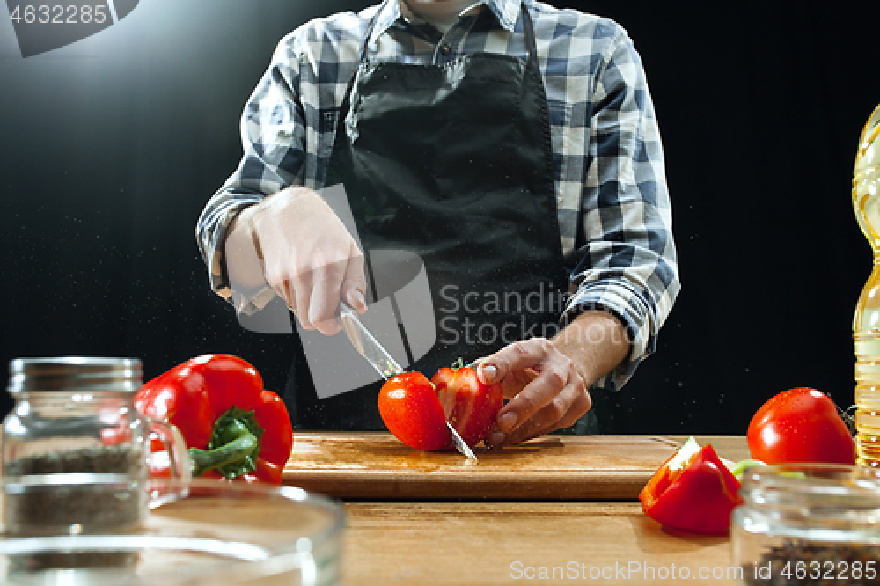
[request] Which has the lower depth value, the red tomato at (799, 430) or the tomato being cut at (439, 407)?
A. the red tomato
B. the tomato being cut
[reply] A.
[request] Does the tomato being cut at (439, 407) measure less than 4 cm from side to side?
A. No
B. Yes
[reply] A.
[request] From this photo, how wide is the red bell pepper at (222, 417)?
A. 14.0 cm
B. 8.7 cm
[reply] B.
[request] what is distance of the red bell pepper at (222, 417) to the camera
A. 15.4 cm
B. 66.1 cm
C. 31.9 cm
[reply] B.
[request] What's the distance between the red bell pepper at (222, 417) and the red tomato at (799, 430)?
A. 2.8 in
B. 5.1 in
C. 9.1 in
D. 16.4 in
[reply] D.
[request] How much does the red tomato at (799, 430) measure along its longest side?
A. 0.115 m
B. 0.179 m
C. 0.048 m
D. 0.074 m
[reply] D.
